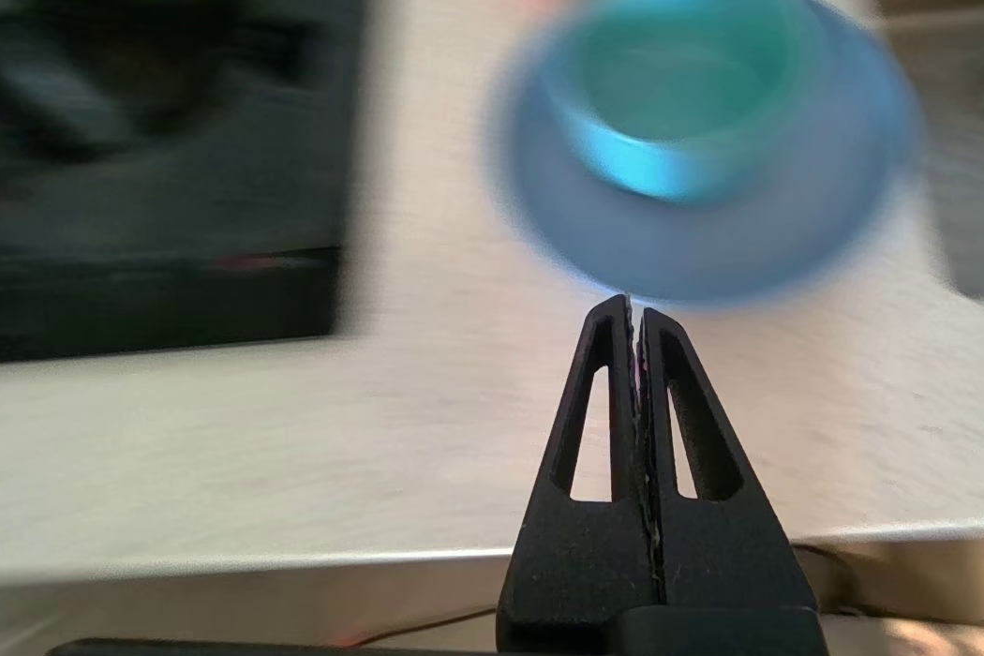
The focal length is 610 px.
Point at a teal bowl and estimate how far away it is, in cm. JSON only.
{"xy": [678, 73], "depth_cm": 32.7}
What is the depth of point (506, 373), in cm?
30.4
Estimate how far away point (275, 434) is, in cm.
30.7
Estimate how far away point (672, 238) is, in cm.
29.4
